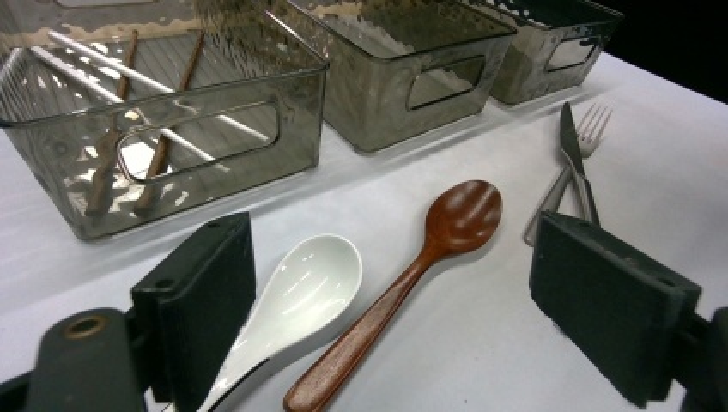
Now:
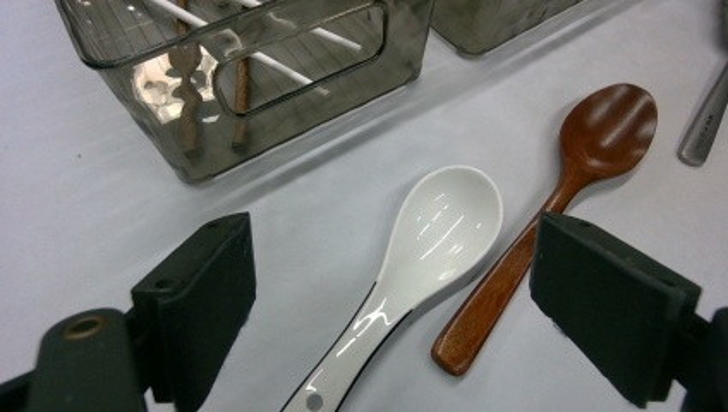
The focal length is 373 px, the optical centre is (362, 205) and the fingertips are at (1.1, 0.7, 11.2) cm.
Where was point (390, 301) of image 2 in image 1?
[249, 352]
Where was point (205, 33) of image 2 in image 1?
[116, 109]
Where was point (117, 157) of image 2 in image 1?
[18, 214]
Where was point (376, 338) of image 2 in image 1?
[227, 386]
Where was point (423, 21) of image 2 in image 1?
[315, 117]
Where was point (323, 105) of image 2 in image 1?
[227, 181]
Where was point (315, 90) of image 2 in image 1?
[216, 166]
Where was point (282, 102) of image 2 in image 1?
[185, 174]
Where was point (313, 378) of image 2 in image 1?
out of view
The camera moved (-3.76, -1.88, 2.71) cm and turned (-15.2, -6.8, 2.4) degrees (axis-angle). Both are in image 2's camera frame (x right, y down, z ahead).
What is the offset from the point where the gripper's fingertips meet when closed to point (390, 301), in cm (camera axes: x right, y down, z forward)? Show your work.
Same point in image 1: (249, 352)
Lens distortion: small
Without the rotation = (249, 352) rotated by (15.2, 6.8, -2.4) degrees = (305, 247)
Shift in x = 305 − 390 = -85 px
Pixels from centre = 305 − 362 = -57 px
Depth = (focal length × move right − pixels from centre × move ahead) / shift = (373 × (-3.76) − (-57) × 2.71) / (-85) = (-1402.48 − (-154.47)) / (-85) = -1248.01 / (-85) = 14.7 cm
Right of the camera = (x − centre x) × depth / focal length = (390 − 362) × 14.7 / 373 = 1.1 cm
Down from the camera = (y − centre y) × depth / focal length = (301 − 205) × 14.7 / 373 = 3.8 cm
Offset = (right, down, depth) − fingertips = (1.1, 3.8, 14.7) − (1.1, 0.7, 11.2) = (0.0, 3.1, 3.5) cm
Between the fingers? no
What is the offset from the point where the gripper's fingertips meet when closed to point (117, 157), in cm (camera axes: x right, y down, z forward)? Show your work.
Same point in image 1: (18, 214)
Lens distortion: small
Without the rotation = (18, 214) rotated by (15.2, 6.8, -2.4) degrees = (84, 130)
Shift in x = 84 − 117 = -33 px
Pixels from centre = 84 − 362 = -278 px
Depth = (focal length × move right − pixels from centre × move ahead) / shift = (373 × (-3.76) − (-278) × 2.71) / (-33) = (-1402.48 − (-753.38)) / (-33) = -649.1 / (-33) = 19.7 cm
Right of the camera = (x − centre x) × depth / focal length = (117 − 362) × 19.7 / 373 = -12.9 cm
Down from the camera = (y − centre y) × depth / focal length = (157 − 205) × 19.7 / 373 = -2.5 cm
Offset = (right, down, depth) − fingertips = (-12.9, -2.5, 19.7) − (1.1, 0.7, 11.2) = (-14.0, -3.2, 8.5) cm
Between the fingers? no
